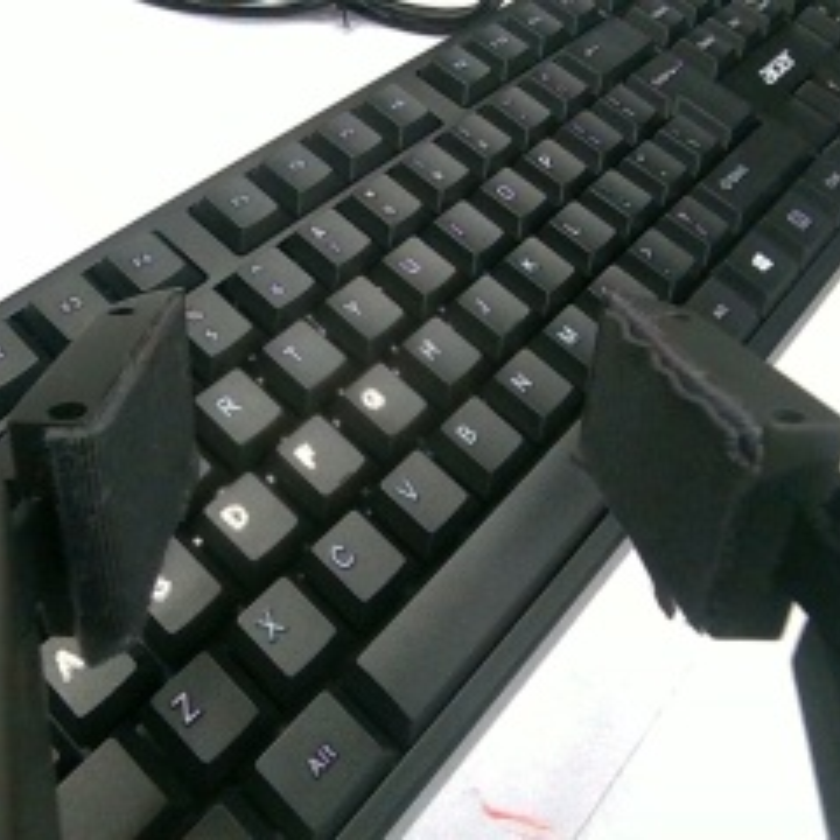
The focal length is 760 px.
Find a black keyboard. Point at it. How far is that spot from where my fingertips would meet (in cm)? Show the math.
Where the fingertips would meet: at (373, 387), depth ≈ 10.8 cm
Black keyboard: at (663, 148), depth ≈ 21.4 cm
Forward = object depth - fingertip depth = 21.4 - 10.8 = 10.6 cm
Right of the fingertips ≈ 8.7 cm
Down from the fingertips ≈ -7.2 cm
Total distance = √(forward² + right² + down²) = √(10.6² + 8.7² + (-7.2)²) = 15.5 cm
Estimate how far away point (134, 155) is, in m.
0.214
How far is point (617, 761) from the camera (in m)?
0.146
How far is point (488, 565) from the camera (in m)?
0.145
